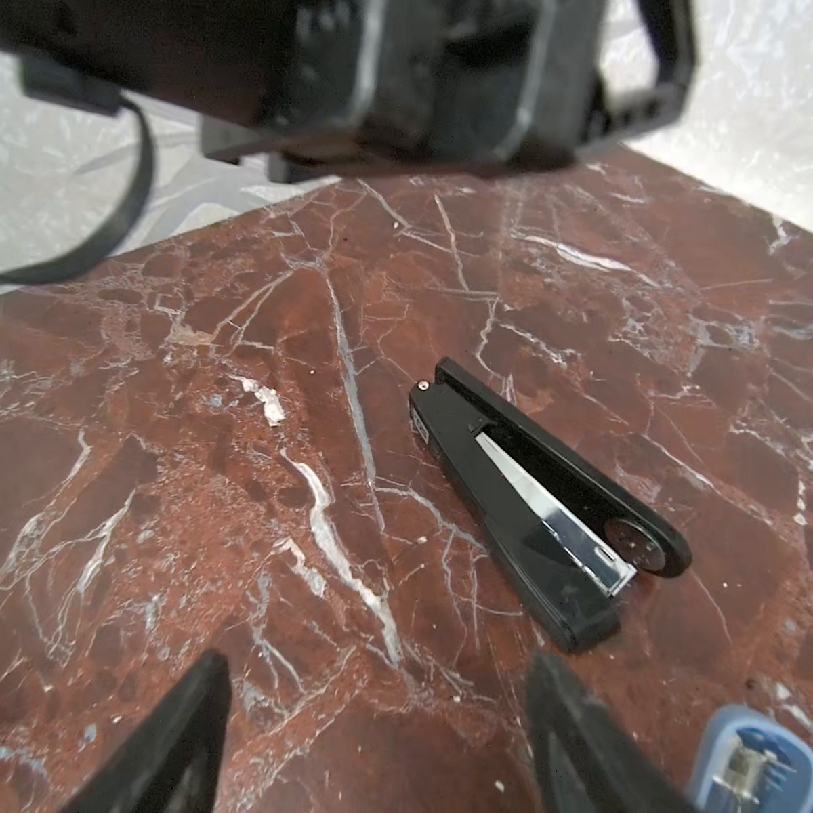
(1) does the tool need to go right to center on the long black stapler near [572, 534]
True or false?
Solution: True
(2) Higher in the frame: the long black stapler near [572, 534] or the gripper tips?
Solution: The long black stapler near [572, 534]
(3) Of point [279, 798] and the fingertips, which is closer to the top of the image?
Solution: The fingertips
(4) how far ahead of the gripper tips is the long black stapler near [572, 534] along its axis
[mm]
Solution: 103 mm
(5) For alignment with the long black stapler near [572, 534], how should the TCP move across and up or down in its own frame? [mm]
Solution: 95 mm to the right; 57 mm down
